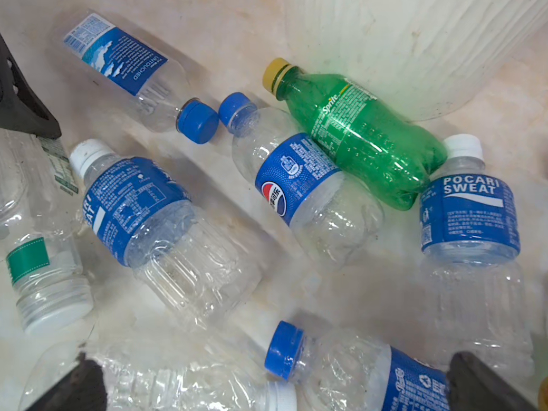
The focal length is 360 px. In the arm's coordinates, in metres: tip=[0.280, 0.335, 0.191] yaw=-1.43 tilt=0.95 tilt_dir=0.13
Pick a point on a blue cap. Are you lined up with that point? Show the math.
Blue cap: pixel (285, 346)
Going straight down, the gripper lands at: (269, 373)
Offset right in the image: about 0.010 m
Offset up in the image: about 0.014 m
Image right, in the arm's axes = (cos(yaw), sin(yaw)) = (cos(-1.43), sin(-1.43)) = (0.140, -0.990)
Image up, in the arm's axes = (-sin(yaw), cos(yaw)) = (0.990, 0.140)
Move = offset right * image right + offset up * image up = 0.010 * (0.140, -0.990) + 0.014 * (0.990, 0.140) = (0.015, -0.008) m
Target = tip + move = (0.280, 0.335) + (0.015, -0.008) = (0.295, 0.327) m
Length of the move = sqrt(0.015^2 + (-0.008)^2) = 0.017 m
Lined up (within 0.02 m)? 0.017 < 0.02, so yes
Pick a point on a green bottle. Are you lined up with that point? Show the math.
Green bottle: pixel (386, 151)
Going straight down, the gripper lands at: (269, 373)
Offset right in the image: about 0.088 m
Offset up in the image: about 0.137 m
Image right, in the arm's axes = (cos(yaw), sin(yaw)) = (cos(-1.43), sin(-1.43)) = (0.140, -0.990)
Image up, in the arm's axes = (-sin(yaw), cos(yaw)) = (0.990, 0.140)
Move = offset right * image right + offset up * image up = 0.088 * (0.140, -0.990) + 0.137 * (0.990, 0.140) = (0.148, -0.068) m
Target = tip + move = (0.280, 0.335) + (0.148, -0.068) = (0.428, 0.267) m
Length of the move = sqrt(0.148^2 + (-0.068)^2) = 0.163 m
Lined up (within 0.02 m)? 0.163 >= 0.02, so no
